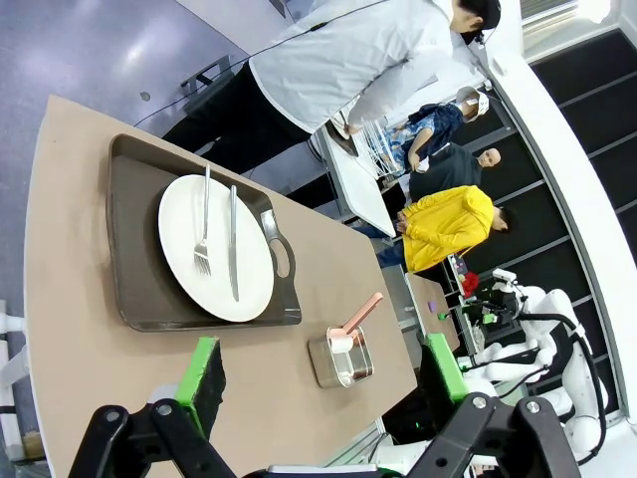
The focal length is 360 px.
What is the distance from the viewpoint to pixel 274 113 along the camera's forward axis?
3.559 feet

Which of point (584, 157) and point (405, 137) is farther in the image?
point (584, 157)

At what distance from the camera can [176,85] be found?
2.076m

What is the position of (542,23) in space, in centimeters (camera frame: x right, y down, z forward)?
(260.6, -255.3, 303.0)

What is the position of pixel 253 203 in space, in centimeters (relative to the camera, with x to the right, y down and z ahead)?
(-13.2, -8.4, 73.2)

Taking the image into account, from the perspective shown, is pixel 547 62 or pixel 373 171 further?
pixel 547 62

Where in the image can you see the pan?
[340, 357]

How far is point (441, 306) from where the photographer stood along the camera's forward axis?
2.571m

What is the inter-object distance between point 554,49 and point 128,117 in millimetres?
4388

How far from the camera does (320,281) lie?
2.854ft

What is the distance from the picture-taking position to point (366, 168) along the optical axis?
182.6 centimetres

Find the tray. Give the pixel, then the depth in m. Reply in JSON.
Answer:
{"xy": [134, 270], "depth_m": 0.428}

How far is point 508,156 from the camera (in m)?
3.576

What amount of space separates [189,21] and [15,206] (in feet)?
7.629

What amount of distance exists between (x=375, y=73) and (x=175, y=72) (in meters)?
1.701

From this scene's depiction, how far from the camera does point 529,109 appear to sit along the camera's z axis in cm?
338.3

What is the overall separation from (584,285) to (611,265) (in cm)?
37.9

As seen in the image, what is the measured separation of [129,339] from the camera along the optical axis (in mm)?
381

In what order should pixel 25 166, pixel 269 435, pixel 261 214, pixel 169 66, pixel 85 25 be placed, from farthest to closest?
pixel 169 66, pixel 85 25, pixel 25 166, pixel 261 214, pixel 269 435
